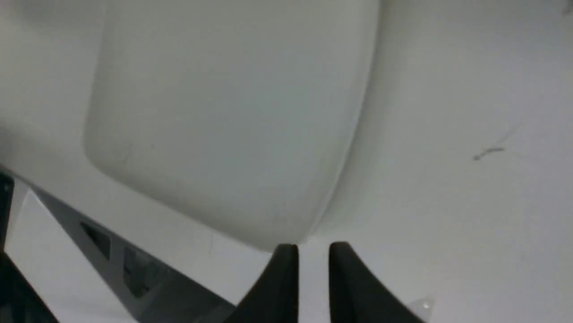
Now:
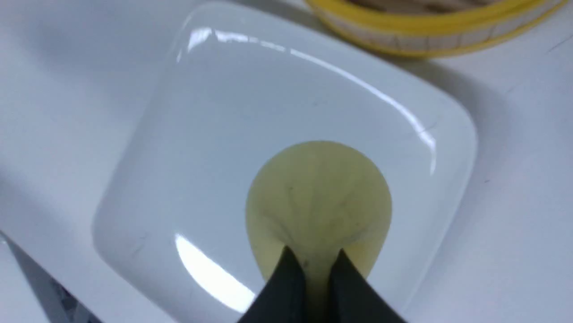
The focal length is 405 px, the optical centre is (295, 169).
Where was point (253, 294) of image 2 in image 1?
[228, 172]
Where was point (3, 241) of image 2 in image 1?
[25, 185]
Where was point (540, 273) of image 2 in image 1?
[493, 73]
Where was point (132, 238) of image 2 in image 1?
[121, 149]
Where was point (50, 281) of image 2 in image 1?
[65, 210]
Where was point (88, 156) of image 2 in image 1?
[76, 87]
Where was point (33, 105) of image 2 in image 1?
[28, 56]
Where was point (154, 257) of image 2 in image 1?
[141, 161]
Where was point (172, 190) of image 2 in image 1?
[145, 95]
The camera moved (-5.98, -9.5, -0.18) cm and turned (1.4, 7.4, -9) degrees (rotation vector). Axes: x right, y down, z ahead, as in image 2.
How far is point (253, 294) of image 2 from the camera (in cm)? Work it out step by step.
Same point in image 1: (228, 172)
Lens distortion: small
With the camera's turn undone = (228, 172) rotated by (-1.4, -7.4, 9) degrees = (173, 167)
Parallax in y = 167 - 294 = -127 px
Pixels from centre = 167 - 169 = -2 px
Depth = (focal length * move down - pixels from centre * move ahead) / parallax = (405 * (-9.5) - (-2) * (-0.18)) / (-127) = (-3847.5 - 0.36) / (-127) = -3847.86 / (-127) = 30.3 cm
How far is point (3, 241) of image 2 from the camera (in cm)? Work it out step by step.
Same point in image 1: (25, 185)
Lens distortion: small
With the camera's turn undone = (25, 185) rotated by (-1.4, -7.4, 9) degrees = (-58, 146)
Parallax in y = 146 - 241 = -95 px
Pixels from centre = 146 - 169 = -23 px
Depth = (focal length * move down - pixels from centre * move ahead) / parallax = (405 * (-9.5) - (-23) * (-0.18)) / (-95) = (-3847.5 - 4.14) / (-95) = -3851.64 / (-95) = 40.5 cm
